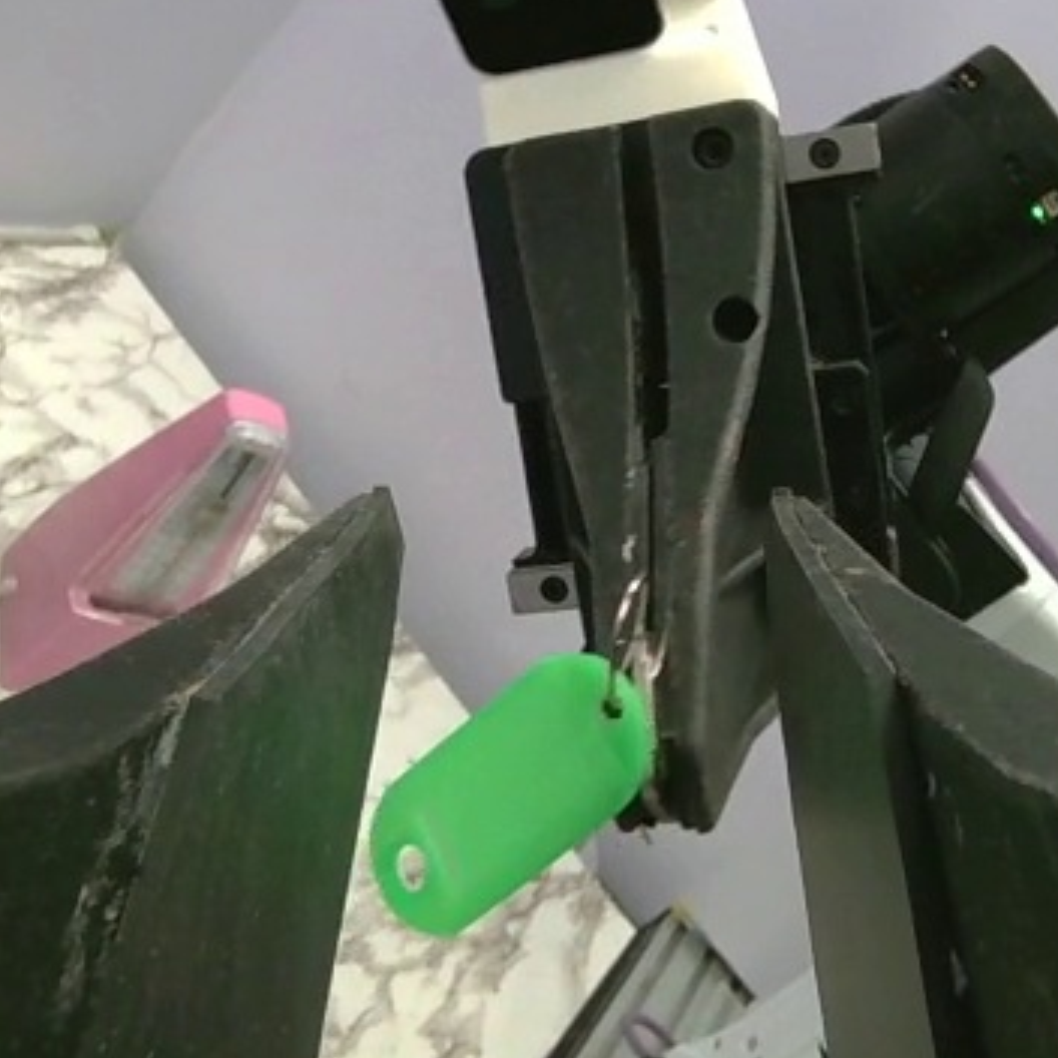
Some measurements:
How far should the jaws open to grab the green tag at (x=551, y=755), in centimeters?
Around 2.1 cm.
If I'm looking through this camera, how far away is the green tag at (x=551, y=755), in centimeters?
Around 15.2 cm.
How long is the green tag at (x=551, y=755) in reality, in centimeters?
Around 4.4 cm.
